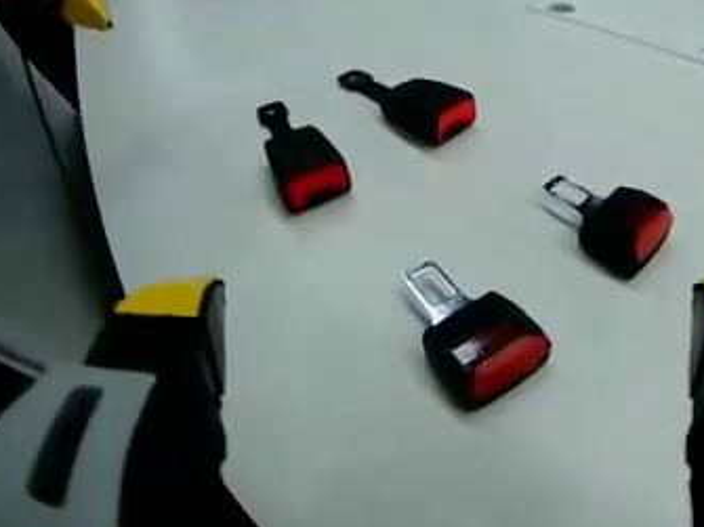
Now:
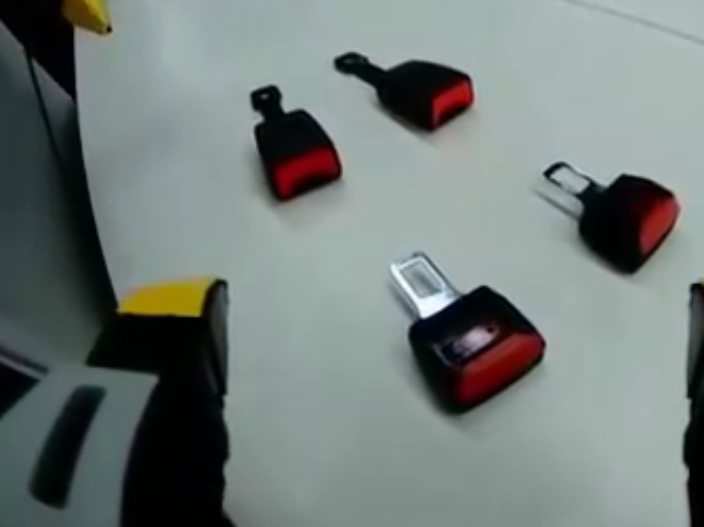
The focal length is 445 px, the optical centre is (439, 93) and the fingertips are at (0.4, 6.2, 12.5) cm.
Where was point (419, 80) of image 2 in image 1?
[423, 98]
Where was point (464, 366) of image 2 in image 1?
[476, 367]
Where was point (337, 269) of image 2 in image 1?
[349, 279]
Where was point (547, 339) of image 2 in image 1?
[553, 340]
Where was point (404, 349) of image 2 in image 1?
[418, 352]
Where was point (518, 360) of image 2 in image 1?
[526, 360]
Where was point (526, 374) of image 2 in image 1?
[533, 374]
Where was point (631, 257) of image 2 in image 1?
[628, 264]
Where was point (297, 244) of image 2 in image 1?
[308, 255]
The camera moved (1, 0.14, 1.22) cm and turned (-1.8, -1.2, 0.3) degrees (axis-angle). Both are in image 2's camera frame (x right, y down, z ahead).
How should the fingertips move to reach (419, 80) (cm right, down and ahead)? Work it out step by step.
Match in image 1: (423, 98)
Lens distortion: too large to triangulate
Depth ≈ 34.4 cm
Right of the camera = (x - centre x) · depth / focal length = (419 - 439) · 34.4 / 445 = -1.5 cm
Down from the camera = (y - centre y) · depth / focal length = (80 - 93) · 34.4 / 445 = -1.0 cm
Offset = (right, down, depth) - fingertips = (-1.5, -1.0, 34.4) - (0.4, 6.2, 12.5) = (-1.9, -7.2, 21.9) cm
Between the fingers? no
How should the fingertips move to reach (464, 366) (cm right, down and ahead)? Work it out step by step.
Match in image 1: (476, 367)
Lens distortion: too large to triangulate
Depth ≈ 15.7 cm
Right of the camera ≈ 1.0 cm
Down from the camera ≈ 11.2 cm
Offset = (right, down, depth) - fingertips = (1.0, 11.2, 15.7) - (0.4, 6.2, 12.5) = (0.6, 5.0, 3.2) cm
Between the fingers? no
